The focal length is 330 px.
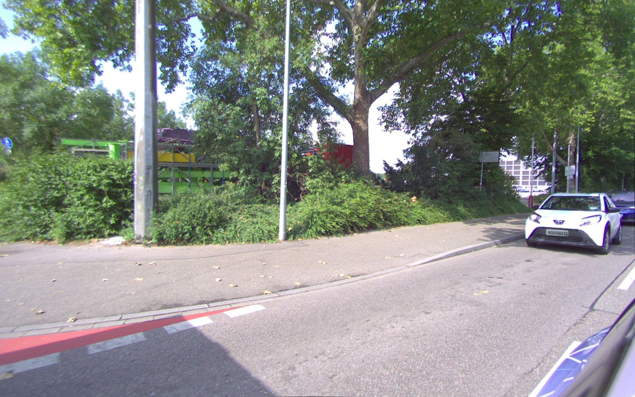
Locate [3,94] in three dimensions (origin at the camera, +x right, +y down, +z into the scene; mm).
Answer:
(-16301, -5064, 17277)

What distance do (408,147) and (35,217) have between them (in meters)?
14.5

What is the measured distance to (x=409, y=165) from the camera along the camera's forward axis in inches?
592

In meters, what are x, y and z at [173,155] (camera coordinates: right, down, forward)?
(-6.40, -1.72, 15.03)

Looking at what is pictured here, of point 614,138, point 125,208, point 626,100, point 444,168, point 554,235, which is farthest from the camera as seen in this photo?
point 614,138

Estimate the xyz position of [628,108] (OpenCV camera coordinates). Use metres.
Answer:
(26.36, -6.94, 27.43)

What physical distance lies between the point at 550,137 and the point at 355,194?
1298 inches

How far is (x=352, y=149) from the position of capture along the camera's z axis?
474 inches

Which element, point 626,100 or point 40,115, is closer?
point 40,115

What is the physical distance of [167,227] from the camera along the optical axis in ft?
24.4

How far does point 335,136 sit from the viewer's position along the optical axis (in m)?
10.7

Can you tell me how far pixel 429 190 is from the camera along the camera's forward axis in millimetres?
14471

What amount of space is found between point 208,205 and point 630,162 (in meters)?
46.6

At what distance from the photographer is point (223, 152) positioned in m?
10.2

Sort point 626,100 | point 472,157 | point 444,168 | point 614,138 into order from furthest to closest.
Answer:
point 614,138 → point 626,100 → point 472,157 → point 444,168

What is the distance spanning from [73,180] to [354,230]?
7.45m

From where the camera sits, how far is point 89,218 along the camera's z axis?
25.3 ft

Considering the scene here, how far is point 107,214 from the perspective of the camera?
8.47 m

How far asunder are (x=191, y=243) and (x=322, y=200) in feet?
12.6

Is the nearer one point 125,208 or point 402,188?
point 125,208

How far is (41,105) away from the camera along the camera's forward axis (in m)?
20.8

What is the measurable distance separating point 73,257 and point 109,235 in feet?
3.35
